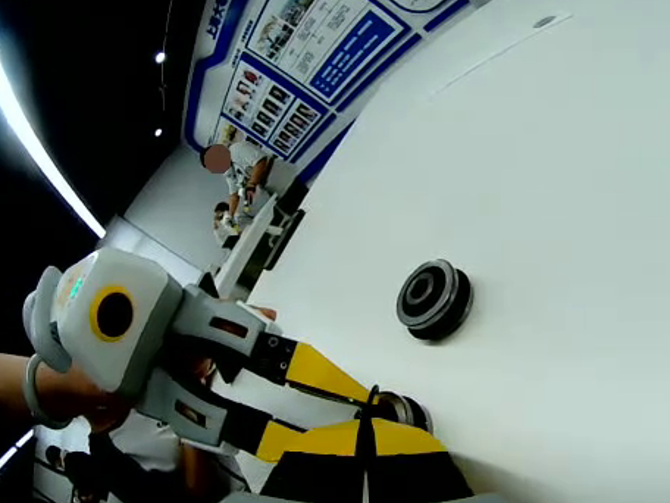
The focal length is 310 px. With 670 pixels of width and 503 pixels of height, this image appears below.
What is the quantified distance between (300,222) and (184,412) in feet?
1.84

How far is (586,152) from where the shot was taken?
5.03 inches

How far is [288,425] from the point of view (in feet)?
0.42

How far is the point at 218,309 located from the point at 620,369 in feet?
0.63

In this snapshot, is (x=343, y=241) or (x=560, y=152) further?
(x=343, y=241)

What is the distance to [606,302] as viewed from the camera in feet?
0.28

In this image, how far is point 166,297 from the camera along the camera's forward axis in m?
0.15

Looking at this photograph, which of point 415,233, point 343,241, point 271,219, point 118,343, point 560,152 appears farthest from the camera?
point 271,219

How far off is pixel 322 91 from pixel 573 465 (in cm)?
296.9

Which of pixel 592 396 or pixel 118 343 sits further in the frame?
pixel 118 343

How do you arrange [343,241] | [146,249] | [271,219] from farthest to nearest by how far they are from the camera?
1. [146,249]
2. [271,219]
3. [343,241]

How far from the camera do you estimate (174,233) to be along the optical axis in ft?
13.86

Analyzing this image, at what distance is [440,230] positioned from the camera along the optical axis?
216 millimetres

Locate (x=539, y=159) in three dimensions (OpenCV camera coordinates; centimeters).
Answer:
(12.9, -6.2, 16.2)

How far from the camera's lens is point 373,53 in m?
2.05

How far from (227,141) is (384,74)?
97.22 inches

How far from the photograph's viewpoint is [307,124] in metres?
3.04

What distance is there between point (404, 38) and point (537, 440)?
7.981 feet

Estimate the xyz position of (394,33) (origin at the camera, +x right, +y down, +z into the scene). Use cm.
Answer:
(38.2, -159.8, 182.4)

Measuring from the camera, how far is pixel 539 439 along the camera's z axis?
78 mm

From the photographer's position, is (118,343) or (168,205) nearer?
(118,343)

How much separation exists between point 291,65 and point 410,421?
2924 mm

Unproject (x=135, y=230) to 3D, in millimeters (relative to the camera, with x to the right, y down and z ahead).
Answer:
(-3018, -371, 4003)
